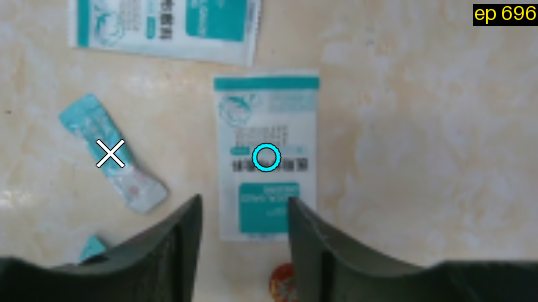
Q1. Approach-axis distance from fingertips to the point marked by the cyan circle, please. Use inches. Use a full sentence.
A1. Counting only the direction the gripper points, the point marked by the cyan circle is ahead of the jaw tips by 1.3in.

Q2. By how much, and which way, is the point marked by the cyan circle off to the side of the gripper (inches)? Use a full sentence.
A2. The arm's lateral step to align the jaws with the point marked by the cyan circle is 0.5in right.

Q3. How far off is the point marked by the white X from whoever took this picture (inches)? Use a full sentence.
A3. The image puts the point marked by the white X at a depth of 6.6in.

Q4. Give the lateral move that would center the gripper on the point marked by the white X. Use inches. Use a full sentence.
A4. Compared with the fingertips, the point marked by the white X sits off to the side by 3.1in left.

